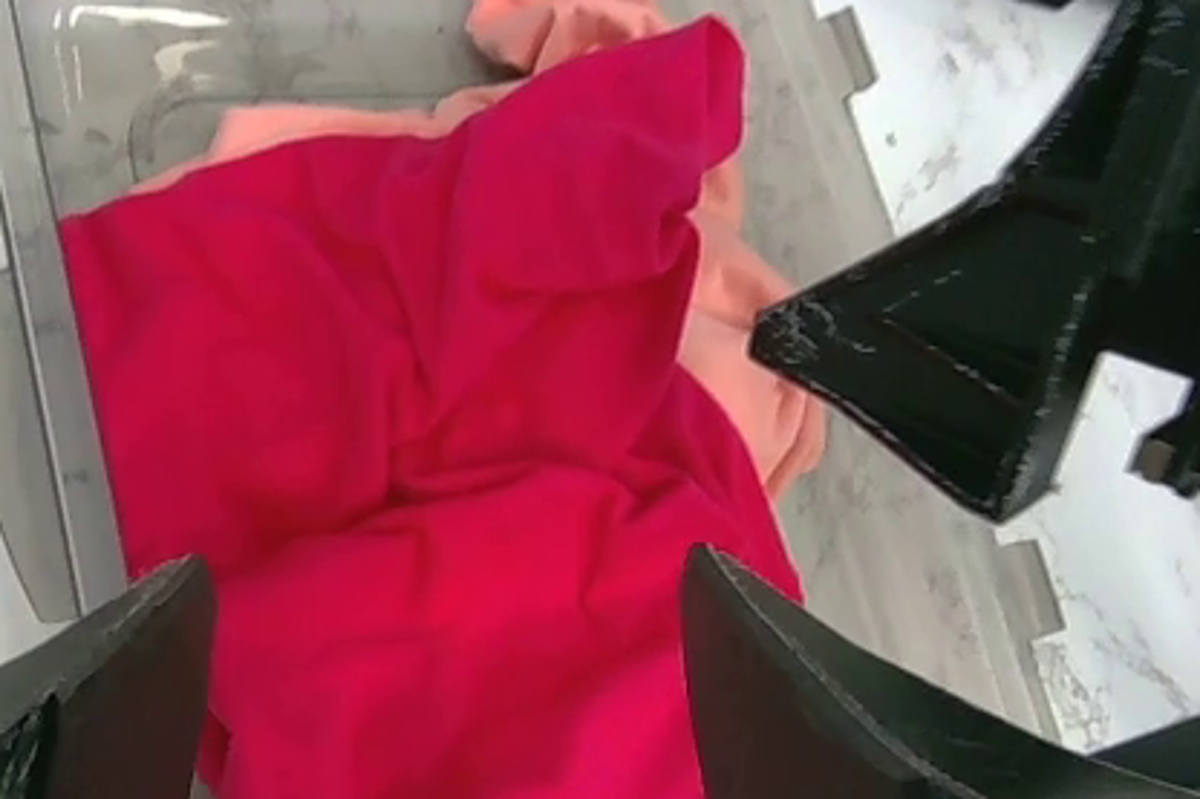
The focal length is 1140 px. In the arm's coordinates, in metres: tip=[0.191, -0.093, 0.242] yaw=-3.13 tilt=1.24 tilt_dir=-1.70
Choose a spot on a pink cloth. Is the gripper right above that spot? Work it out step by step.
Pink cloth: pixel (558, 4)
Spot straight below the gripper: (158, 728)
Gap right in the image ≈ 0.119 m
Gap up in the image ≈ 0.271 m
Image right, in the arm's axes = (cos(yaw), sin(yaw)) = (cos(-3.13), sin(-3.13)) = (-1.000, -0.012)
Image up, in the arm's axes = (-sin(yaw), cos(yaw)) = (0.012, -1.000)
Move = gap right · image right + gap up · image up = 0.119 · (-1.000, -0.012) + 0.271 · (0.012, -1.000) = (-0.116, -0.272) m
Target = tip + move = (0.191, -0.093) + (-0.116, -0.272) = (0.075, -0.365) m
Length of the move = √((-0.116)² + (-0.272)²) = 0.296 m
Lined up (within 0.02 m)? 0.296 ≥ 0.02, so no
